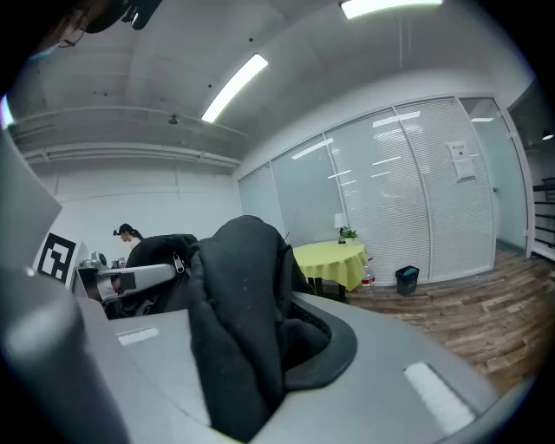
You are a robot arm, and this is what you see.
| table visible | yes |
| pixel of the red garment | red garment not visible |
